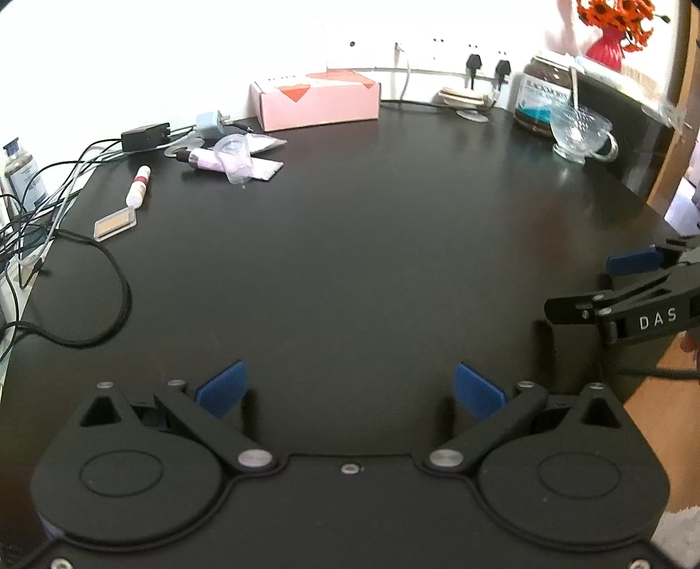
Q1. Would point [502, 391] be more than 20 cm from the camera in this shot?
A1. no

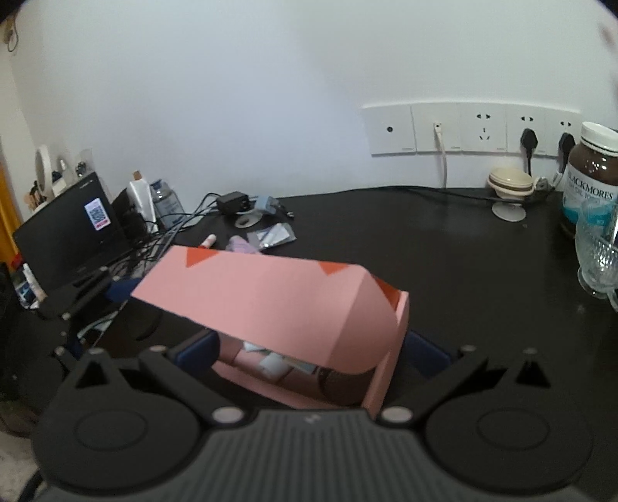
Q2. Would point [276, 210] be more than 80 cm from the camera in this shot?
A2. no

